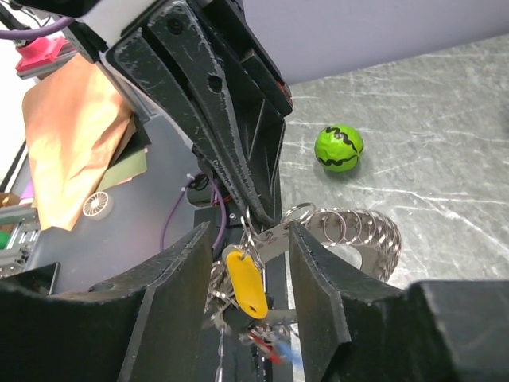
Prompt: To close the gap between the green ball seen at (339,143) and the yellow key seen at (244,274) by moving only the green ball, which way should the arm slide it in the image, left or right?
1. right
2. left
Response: 2

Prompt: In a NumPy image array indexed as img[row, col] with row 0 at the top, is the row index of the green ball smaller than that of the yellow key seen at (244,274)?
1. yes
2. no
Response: 1

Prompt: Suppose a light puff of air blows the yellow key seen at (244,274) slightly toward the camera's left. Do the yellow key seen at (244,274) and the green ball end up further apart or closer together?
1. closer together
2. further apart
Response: 2

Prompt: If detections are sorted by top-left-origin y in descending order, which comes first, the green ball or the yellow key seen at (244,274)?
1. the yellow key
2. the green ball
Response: 1

